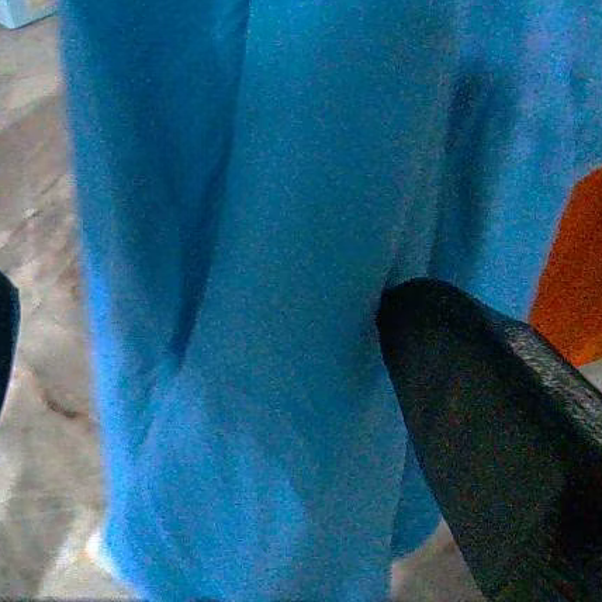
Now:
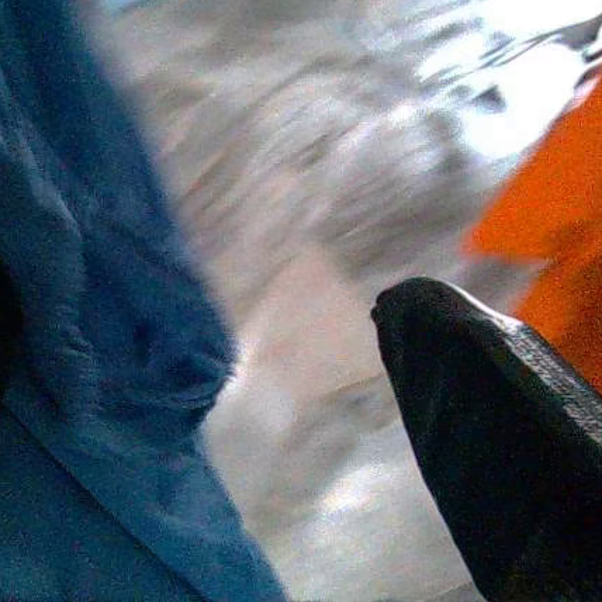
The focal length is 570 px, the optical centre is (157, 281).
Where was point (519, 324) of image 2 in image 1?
on the gripper
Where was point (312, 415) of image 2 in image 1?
hidden
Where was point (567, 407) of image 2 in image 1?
on the gripper
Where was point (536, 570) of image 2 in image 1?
on the gripper
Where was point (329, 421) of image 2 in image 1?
hidden
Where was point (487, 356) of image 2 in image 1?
on the gripper
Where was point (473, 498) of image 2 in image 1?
on the gripper
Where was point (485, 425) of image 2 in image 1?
on the gripper
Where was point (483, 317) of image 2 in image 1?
on the gripper
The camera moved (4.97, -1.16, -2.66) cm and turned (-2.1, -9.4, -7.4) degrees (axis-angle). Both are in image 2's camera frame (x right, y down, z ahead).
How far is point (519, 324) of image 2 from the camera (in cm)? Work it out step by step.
Match in image 1: it moves with the camera, so can't triangulate
Depth by eye ≈ 7.4 cm
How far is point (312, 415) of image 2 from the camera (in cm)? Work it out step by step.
Match in image 1: hidden, so can't triangulate
Depth by eye ≈ 85.6 cm
